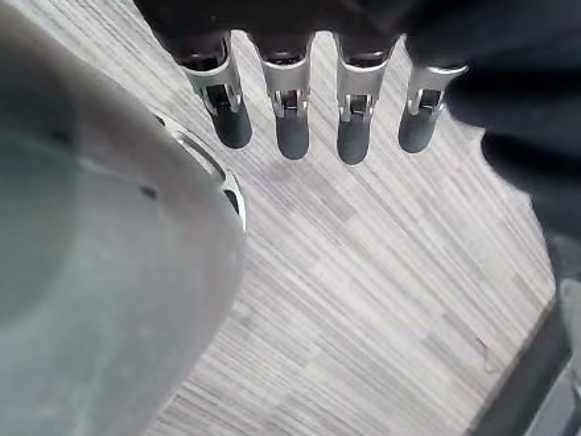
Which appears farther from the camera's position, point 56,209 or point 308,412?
point 308,412

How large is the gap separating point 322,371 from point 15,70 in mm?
658

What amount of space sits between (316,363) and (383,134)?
1.341 ft

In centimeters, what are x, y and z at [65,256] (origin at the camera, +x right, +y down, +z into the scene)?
(-5.7, 1.0, 10.9)

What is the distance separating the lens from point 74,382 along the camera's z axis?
0.114 meters

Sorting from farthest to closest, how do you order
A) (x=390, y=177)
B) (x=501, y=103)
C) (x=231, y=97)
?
1. (x=390, y=177)
2. (x=231, y=97)
3. (x=501, y=103)

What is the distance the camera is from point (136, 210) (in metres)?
0.137

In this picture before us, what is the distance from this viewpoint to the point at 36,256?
101mm

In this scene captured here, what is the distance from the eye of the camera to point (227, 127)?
0.160 metres

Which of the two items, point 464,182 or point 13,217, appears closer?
point 13,217

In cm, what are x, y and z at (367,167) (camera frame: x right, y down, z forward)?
(13.0, -8.5, 66.6)

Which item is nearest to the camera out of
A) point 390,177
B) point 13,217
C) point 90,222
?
point 13,217

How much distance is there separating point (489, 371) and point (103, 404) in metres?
0.837

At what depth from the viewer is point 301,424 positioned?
679 millimetres

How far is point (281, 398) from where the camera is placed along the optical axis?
66.5cm

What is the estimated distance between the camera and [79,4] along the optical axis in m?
0.536

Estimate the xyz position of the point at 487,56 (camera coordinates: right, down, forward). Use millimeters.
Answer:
(30, -24, 59)

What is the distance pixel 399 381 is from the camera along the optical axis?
0.718m

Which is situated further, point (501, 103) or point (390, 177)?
point (390, 177)

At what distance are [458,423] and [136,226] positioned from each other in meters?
0.850

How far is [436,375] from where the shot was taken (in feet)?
2.418

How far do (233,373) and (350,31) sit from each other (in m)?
0.633
